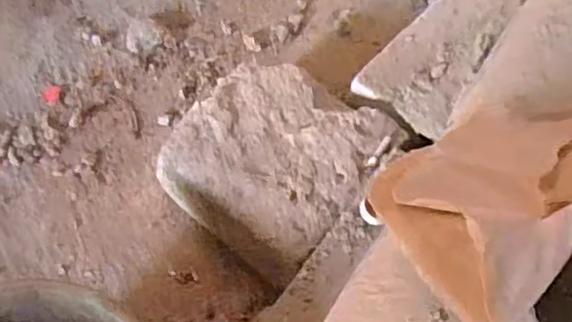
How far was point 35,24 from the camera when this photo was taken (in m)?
0.799

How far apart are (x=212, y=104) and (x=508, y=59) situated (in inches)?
11.09

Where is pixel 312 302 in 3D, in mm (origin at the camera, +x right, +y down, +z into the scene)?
(22, 125, 583)

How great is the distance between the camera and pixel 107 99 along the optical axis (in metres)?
0.771

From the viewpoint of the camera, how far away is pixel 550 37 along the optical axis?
60.6 cm

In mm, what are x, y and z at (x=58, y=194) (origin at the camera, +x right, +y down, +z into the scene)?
(-253, 37, 703)

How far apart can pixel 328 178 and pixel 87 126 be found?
297 mm

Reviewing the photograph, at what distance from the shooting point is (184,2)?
855 mm

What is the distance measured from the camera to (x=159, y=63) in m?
0.804

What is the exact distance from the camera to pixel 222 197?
628 mm

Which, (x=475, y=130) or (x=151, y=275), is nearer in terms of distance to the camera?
(x=475, y=130)

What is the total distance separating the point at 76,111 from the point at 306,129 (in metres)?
0.283

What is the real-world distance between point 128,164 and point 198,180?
140 mm

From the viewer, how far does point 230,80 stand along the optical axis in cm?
69.3

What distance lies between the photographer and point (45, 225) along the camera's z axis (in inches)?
26.92

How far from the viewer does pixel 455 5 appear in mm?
785

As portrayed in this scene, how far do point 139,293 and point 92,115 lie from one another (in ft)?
0.744

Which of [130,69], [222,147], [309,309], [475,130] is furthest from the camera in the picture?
[130,69]

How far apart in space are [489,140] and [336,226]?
173 millimetres

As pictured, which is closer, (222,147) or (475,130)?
(475,130)

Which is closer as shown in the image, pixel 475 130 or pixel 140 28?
pixel 475 130

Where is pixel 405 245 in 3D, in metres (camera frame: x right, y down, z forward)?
(0.075, 0.054, 0.432)

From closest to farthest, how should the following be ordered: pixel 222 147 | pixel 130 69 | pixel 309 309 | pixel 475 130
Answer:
1. pixel 475 130
2. pixel 309 309
3. pixel 222 147
4. pixel 130 69
